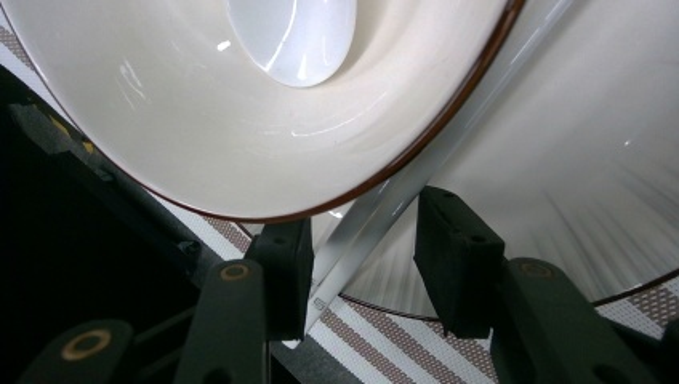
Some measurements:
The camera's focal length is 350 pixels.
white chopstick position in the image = (x=415, y=172)
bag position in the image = not in frame
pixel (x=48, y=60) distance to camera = 9.0cm
